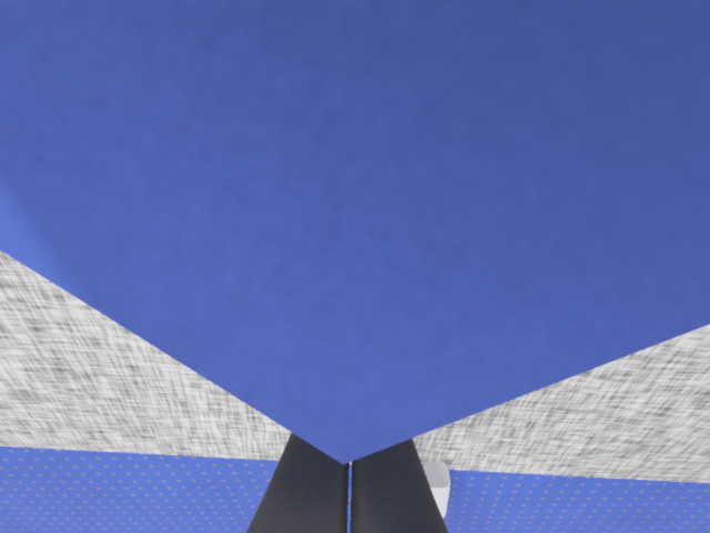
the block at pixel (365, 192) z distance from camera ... 25 mm.
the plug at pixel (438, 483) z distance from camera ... 162 mm.
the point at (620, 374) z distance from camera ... 131 mm.
